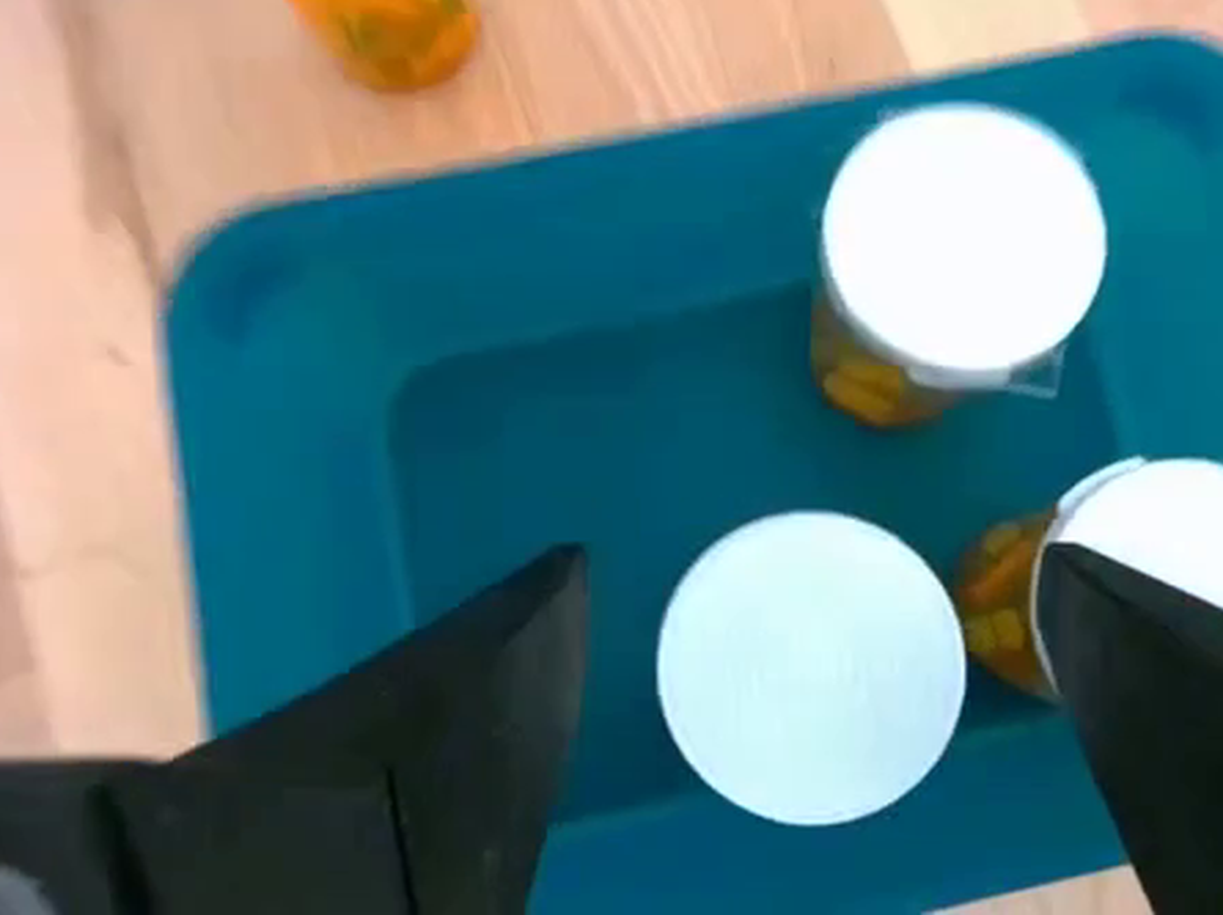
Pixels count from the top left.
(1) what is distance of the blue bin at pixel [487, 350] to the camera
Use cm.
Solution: The distance between the lens and the blue bin at pixel [487, 350] is 20.4 cm.
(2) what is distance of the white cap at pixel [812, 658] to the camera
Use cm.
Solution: The distance between the lens and the white cap at pixel [812, 658] is 12.7 cm.
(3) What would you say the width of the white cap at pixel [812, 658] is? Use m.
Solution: The true width of the white cap at pixel [812, 658] is 0.044 m.
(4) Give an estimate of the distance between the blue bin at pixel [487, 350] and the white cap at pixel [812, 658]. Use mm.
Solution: The distance separating the blue bin at pixel [487, 350] and the white cap at pixel [812, 658] is roughly 114 mm.
